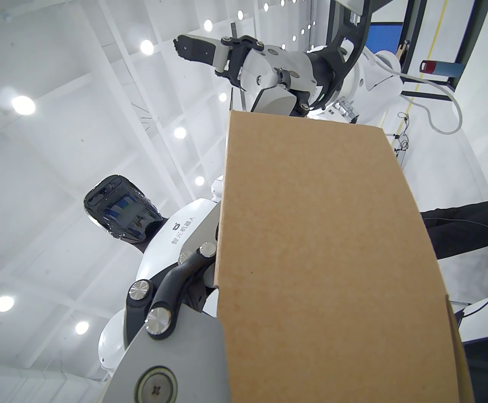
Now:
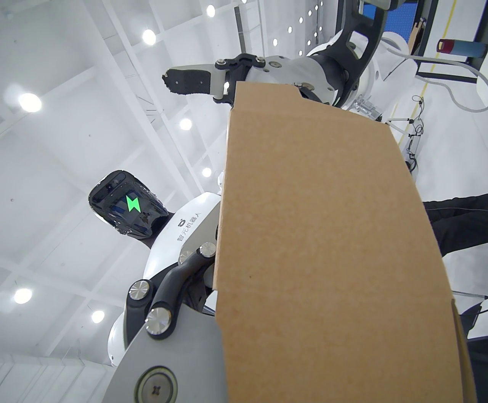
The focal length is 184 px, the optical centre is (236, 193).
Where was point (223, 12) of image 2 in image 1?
[220, 27]
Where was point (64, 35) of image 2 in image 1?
[62, 41]
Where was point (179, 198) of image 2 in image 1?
[171, 206]
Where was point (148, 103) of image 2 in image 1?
[143, 111]
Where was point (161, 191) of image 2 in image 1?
[155, 198]
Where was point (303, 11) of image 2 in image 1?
[296, 30]
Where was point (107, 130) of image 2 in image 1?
[100, 136]
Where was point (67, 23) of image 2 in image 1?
[66, 29]
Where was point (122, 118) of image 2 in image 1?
[116, 124]
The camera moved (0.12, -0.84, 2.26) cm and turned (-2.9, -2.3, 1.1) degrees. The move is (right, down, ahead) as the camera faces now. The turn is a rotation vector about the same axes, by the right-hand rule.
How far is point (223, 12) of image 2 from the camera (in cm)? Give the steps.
Match in image 1: (220, 27)
Lens distortion: too large to triangulate
Depth by eye ≈ 393.0 cm
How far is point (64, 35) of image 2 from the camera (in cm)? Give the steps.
Match in image 1: (62, 41)
Lens distortion: too large to triangulate
Depth by eye ≈ 250.1 cm
